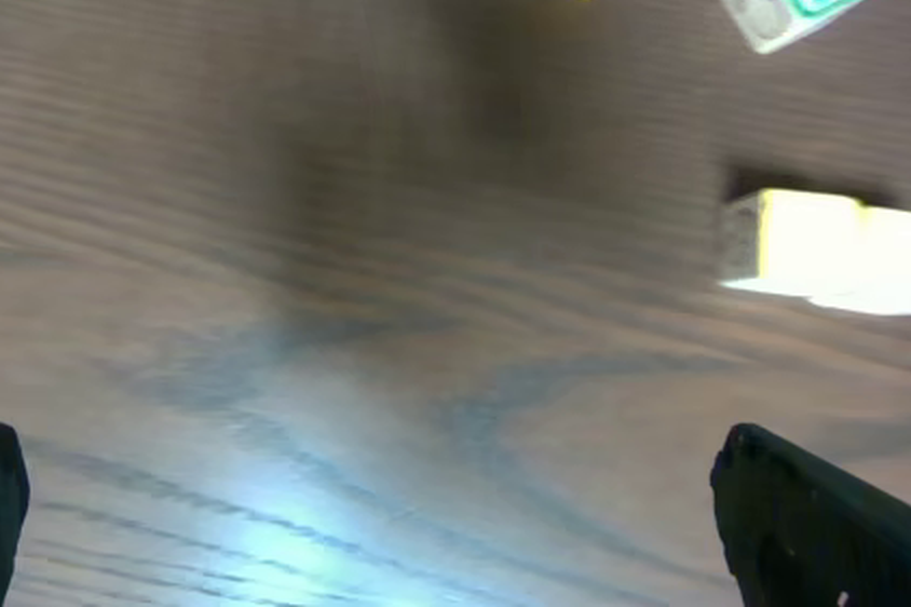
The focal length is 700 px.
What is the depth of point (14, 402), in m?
0.250
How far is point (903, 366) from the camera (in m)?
0.243
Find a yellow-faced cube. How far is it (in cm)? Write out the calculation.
Pixel: (907, 271)
Opposite edges: (886, 314), (902, 211)
Size in pixels = sqrt((902 - 886)**2 + (314 - 211)**2) = 104 px
True size ~ 3.3 cm
Depth = focal length * true size / size in pixels = 700 * 3.3 / 104 = 22.2 cm
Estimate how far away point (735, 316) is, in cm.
24.7
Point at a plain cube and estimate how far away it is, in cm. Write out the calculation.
Pixel: (786, 227)
Opposite edges: (783, 292), (794, 191)
Size in pixels = sqrt((794 - 783)**2 + (292 - 191)**2) = 102 px
True size ~ 3.2 cm
Depth = focal length * true size / size in pixels = 700 * 3.2 / 102 = 22.0 cm
